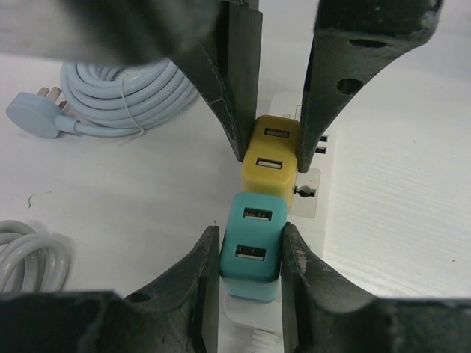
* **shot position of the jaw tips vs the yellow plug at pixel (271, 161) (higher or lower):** lower
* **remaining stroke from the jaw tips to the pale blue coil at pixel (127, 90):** 4.4 in
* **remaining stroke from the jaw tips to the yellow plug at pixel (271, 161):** 0.9 in
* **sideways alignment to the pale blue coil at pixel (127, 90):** 3.4 in left
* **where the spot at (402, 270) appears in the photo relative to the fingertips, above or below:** below
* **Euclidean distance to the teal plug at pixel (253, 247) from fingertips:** 0.7 in
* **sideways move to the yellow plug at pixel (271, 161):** 0.4 in right
